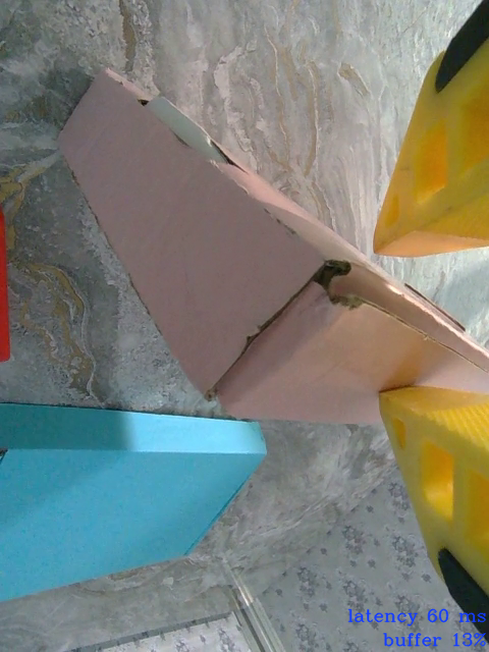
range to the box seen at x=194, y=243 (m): 0.08
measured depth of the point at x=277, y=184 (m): 0.21
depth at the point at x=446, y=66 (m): 0.06
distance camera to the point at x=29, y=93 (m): 0.13
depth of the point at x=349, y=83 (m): 0.20
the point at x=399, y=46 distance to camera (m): 0.20
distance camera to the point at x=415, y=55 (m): 0.21
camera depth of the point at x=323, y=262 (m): 0.06
